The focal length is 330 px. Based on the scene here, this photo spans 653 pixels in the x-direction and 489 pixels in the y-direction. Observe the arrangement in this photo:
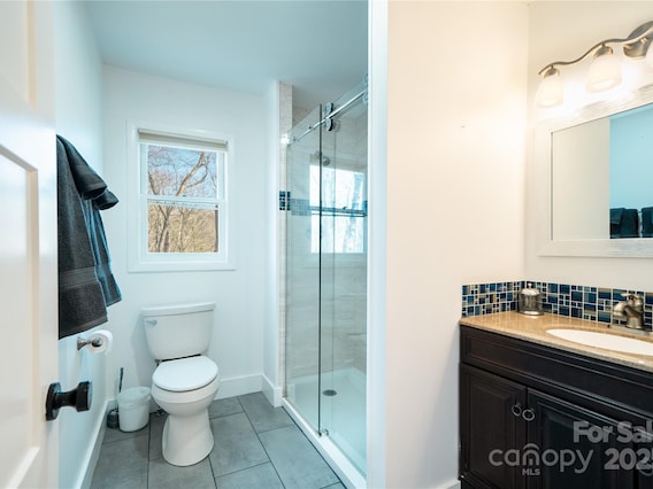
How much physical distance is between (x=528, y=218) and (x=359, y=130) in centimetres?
105

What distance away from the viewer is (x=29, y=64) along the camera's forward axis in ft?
2.01

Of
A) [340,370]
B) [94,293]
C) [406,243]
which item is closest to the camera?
[94,293]

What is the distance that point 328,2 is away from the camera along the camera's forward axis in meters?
1.74

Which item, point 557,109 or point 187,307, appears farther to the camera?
point 187,307

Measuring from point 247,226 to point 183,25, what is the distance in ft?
4.55

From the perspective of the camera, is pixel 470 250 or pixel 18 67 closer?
pixel 18 67

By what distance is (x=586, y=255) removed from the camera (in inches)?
60.4

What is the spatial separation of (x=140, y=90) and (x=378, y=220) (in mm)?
2110

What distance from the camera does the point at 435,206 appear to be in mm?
1453

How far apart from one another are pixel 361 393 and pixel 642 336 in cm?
131

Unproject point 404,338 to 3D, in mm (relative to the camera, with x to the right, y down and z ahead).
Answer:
(327, 395, 1374)

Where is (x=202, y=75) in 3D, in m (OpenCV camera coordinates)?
(-0.91, -1.24, 2.37)

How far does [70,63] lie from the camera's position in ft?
4.63

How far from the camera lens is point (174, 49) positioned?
2085 millimetres

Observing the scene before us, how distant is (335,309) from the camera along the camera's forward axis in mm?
2209

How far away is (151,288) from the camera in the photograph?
7.75 ft

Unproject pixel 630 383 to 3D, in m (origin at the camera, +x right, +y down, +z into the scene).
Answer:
(0.94, 0.43, 1.01)

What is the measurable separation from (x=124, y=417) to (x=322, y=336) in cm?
137

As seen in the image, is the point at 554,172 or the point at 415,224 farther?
the point at 554,172

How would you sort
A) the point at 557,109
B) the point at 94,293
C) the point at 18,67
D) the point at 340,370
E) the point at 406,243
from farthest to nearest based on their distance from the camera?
the point at 340,370 → the point at 557,109 → the point at 406,243 → the point at 94,293 → the point at 18,67

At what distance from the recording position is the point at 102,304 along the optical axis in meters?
1.08

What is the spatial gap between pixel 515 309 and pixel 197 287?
2.15m
